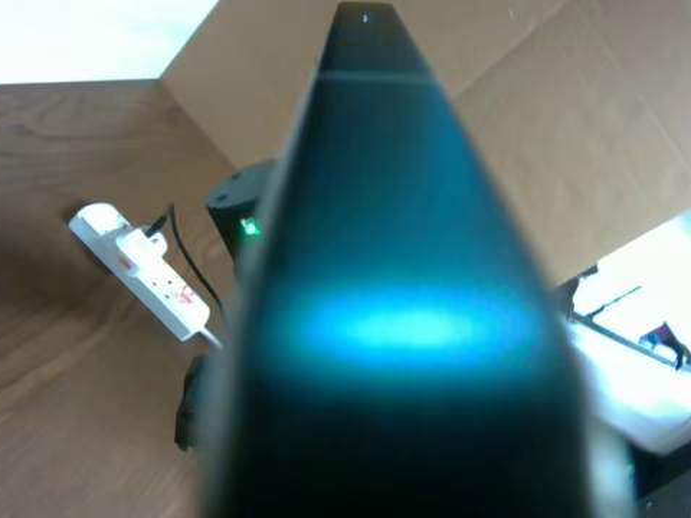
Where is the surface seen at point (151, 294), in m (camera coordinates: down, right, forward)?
(0.044, -0.241, 0.585)

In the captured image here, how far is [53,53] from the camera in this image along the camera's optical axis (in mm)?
649

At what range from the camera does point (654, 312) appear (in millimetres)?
2598

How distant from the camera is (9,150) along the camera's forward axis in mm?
567

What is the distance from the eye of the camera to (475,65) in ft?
2.568

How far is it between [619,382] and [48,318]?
1.715 feet

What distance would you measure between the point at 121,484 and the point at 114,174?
43.0cm

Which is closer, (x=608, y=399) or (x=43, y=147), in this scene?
(x=608, y=399)

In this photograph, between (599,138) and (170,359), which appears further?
(599,138)

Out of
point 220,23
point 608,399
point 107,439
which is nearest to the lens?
point 608,399

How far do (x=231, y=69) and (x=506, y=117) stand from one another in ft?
1.704

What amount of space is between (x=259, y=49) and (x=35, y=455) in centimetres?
73.5

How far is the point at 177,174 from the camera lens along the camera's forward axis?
805 mm

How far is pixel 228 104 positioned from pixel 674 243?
10.438 feet

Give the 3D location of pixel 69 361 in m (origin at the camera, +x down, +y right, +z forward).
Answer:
(0.105, -0.281, 0.477)

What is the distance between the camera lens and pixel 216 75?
90.8 cm

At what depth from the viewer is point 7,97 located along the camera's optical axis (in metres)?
0.614

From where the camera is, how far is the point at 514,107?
2.596 feet

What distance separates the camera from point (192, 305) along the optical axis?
2.032ft

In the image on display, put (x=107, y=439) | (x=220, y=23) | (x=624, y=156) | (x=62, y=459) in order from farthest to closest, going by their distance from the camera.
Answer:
(x=220, y=23) > (x=624, y=156) > (x=107, y=439) > (x=62, y=459)

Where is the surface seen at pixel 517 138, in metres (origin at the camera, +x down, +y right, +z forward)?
(-0.209, 0.300, 0.809)

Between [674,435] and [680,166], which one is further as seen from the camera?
[680,166]

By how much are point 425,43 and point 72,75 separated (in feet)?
1.861
